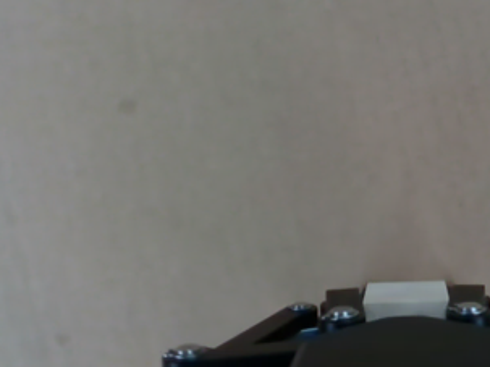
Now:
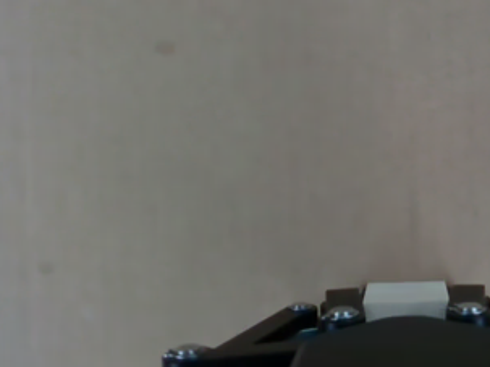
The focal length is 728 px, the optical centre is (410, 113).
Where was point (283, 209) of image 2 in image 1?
[271, 238]
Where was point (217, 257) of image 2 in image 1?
[218, 297]
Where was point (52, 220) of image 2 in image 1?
[57, 291]
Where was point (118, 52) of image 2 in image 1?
[85, 119]
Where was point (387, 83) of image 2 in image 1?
[346, 95]
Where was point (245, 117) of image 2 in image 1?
[216, 156]
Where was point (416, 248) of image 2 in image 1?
[408, 250]
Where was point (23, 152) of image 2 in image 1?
[17, 233]
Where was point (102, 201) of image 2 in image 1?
[99, 264]
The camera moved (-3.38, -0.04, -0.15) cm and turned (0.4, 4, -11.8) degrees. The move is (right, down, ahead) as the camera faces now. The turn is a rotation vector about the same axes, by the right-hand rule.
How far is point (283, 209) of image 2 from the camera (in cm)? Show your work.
Same point in image 1: (271, 238)
Lens distortion: small
Without the rotation = (271, 238) rotated by (-0.4, -4, 11.8) degrees = (194, 208)
Disparity in x = 194 - 283 = -89 px
Pixels from centre = 194 - 410 = -216 px
Depth = (focal length * move right - pixels from centre * move ahead) / disparity = (728 * (-3.38) - (-216) * (-0.15)) / (-89) = (-2460.64 - 32.4) / (-89) = -2493.04 / (-89) = 28.0 cm
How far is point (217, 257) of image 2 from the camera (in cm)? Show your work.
Same point in image 1: (218, 297)
Lens distortion: small
Without the rotation = (218, 297) rotated by (-0.4, -4, 11.8) degrees = (127, 257)
Disparity in x = 127 - 217 = -90 px
Pixels from centre = 127 - 410 = -283 px
Depth = (focal length * move right - pixels from centre * move ahead) / disparity = (728 * (-3.38) - (-283) * (-0.15)) / (-90) = (-2460.64 - 42.45) / (-90) = -2503.09 / (-90) = 27.8 cm
